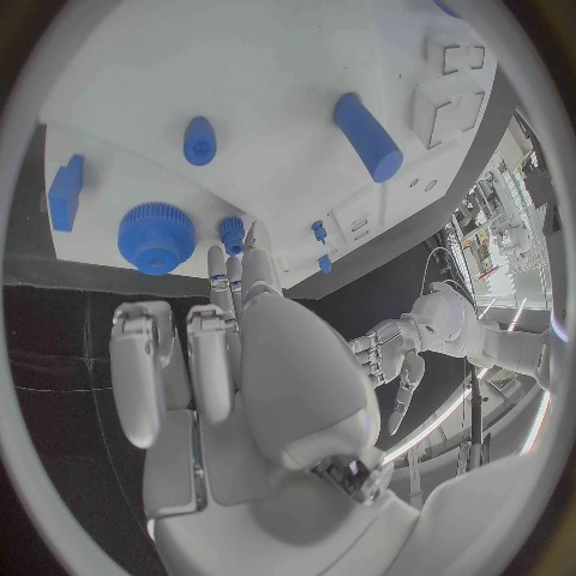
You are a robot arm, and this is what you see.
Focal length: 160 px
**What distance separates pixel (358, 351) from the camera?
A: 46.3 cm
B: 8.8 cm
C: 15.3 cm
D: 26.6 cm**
D

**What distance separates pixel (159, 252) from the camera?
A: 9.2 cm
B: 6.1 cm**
A

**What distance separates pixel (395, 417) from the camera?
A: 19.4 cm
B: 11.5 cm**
A

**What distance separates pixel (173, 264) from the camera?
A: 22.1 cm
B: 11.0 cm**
B

